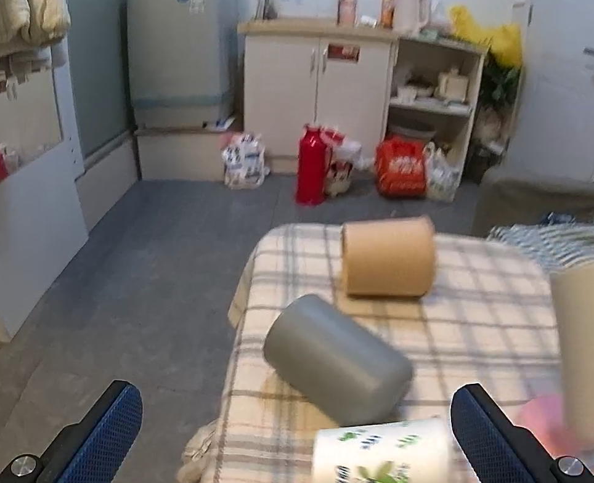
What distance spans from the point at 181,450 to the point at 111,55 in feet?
5.508

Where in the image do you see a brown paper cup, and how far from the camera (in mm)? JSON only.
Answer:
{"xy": [387, 257], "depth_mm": 360}

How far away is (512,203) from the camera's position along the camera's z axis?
982 mm

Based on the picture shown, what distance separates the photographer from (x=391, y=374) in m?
0.241

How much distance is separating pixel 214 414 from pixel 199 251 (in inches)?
27.35

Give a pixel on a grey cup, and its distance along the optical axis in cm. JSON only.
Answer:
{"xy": [337, 359], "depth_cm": 25.0}

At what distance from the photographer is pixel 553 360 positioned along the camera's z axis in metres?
0.324

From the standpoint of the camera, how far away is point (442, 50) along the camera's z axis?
5.863 feet

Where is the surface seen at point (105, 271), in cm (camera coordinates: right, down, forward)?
(-69.0, 9.6, 124.5)

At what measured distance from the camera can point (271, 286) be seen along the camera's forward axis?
16.08 inches

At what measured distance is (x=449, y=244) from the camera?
506 mm

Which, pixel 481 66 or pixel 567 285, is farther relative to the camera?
pixel 481 66

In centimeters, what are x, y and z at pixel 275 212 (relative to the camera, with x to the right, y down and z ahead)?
(-9.5, -12.5, 164.7)

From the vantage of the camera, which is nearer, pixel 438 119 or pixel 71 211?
pixel 71 211

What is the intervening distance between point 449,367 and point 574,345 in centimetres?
17.8

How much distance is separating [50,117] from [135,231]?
0.597m

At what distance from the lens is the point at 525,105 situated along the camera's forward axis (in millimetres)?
1748

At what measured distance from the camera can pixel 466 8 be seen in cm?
174.2

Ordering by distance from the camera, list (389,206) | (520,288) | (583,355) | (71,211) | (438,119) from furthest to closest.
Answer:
(438,119) > (389,206) > (71,211) > (520,288) > (583,355)

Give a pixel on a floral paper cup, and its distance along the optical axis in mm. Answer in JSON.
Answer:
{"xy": [381, 467], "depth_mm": 185}
